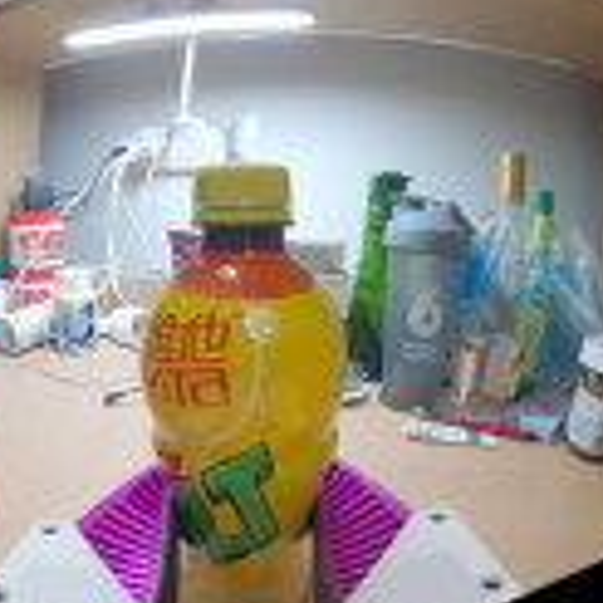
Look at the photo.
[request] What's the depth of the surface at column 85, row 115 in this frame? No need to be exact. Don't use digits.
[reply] seventy-two centimetres
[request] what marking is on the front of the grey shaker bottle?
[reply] a white number 6
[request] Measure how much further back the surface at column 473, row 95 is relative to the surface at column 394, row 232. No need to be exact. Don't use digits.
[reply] twenty centimetres
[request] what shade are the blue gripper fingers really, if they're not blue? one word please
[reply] purple
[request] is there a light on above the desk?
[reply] yes, a long white light is glowing up top.
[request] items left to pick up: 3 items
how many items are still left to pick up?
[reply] 3 items
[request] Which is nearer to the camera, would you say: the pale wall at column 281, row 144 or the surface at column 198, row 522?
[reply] the surface at column 198, row 522
